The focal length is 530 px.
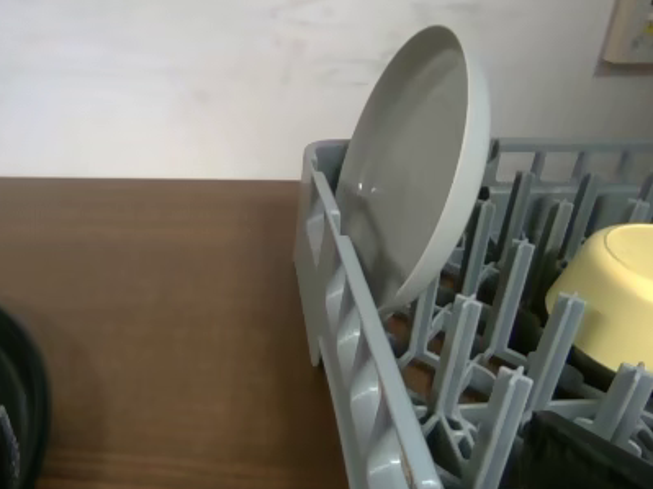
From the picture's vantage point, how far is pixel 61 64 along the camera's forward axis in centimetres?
53.6

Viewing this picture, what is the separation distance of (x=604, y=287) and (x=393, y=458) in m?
0.168

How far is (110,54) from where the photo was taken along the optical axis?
536 millimetres

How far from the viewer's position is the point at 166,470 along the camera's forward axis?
0.276 meters

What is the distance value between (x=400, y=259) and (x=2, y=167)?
507 millimetres

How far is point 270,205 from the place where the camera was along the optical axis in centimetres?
56.3

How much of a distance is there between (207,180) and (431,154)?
0.344 m

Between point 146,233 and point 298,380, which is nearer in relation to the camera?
point 298,380

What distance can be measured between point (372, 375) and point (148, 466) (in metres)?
0.142

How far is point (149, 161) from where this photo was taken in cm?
59.8

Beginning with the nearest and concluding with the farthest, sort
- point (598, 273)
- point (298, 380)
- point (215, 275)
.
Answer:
1. point (598, 273)
2. point (298, 380)
3. point (215, 275)

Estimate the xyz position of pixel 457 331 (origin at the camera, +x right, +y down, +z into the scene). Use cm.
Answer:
(6.3, 4.2, 26.9)

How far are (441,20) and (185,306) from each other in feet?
1.256

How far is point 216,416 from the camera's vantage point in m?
0.311

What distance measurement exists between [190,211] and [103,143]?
0.145m

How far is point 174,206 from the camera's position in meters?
0.548

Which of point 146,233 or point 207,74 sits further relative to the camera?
point 207,74

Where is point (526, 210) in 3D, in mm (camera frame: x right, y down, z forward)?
(162, -28, 455)

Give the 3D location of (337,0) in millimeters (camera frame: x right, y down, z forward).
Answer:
(10, -244, 532)

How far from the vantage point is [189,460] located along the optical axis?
28.2 centimetres

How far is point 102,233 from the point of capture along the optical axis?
0.491 metres

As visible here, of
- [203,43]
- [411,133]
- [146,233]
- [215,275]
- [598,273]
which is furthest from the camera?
[203,43]

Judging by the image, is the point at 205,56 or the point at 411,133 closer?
the point at 411,133
